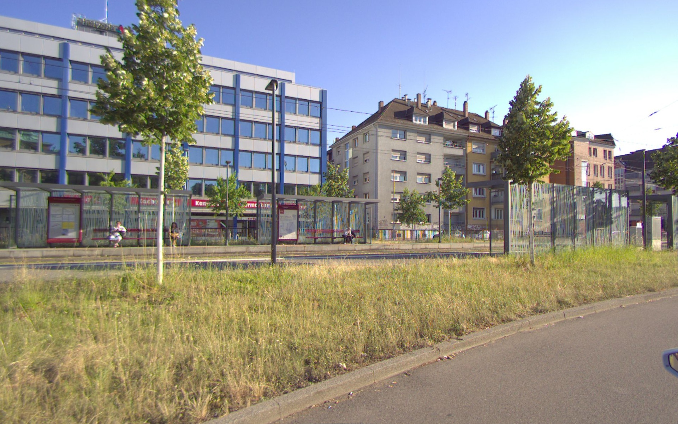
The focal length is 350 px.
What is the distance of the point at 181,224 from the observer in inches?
737

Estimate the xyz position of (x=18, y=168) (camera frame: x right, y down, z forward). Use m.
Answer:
(-29.17, -4.02, 31.43)

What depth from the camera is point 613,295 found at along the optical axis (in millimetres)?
6762

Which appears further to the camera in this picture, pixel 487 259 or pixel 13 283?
pixel 487 259

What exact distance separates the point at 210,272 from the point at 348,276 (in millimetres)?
2905

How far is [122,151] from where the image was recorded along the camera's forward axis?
112 ft

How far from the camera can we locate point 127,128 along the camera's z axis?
228 inches

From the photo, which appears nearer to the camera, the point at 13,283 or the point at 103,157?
the point at 13,283

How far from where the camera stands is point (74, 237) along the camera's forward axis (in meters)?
16.5

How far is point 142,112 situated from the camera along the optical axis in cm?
581

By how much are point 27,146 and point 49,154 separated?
5.60 ft

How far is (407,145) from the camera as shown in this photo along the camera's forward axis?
158 feet

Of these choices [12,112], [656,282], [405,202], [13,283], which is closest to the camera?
[13,283]

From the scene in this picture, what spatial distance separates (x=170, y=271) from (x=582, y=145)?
238ft

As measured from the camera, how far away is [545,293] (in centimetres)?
670

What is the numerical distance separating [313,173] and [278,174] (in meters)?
4.35

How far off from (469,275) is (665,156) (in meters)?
13.3

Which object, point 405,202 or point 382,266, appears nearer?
point 382,266

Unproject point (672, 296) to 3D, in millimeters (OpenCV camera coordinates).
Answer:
(6890, 1636, 7227)

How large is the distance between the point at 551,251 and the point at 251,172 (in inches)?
1277

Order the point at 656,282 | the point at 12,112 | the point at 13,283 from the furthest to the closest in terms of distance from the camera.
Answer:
the point at 12,112 → the point at 656,282 → the point at 13,283

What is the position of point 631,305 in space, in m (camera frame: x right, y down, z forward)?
(5.34, 1.60, 6.40)

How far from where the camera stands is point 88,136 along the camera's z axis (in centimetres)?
3337
